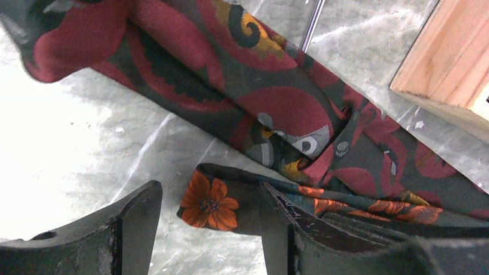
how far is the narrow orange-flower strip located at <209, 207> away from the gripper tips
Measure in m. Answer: Around 0.017 m to the narrow orange-flower strip located at <209, 207>.
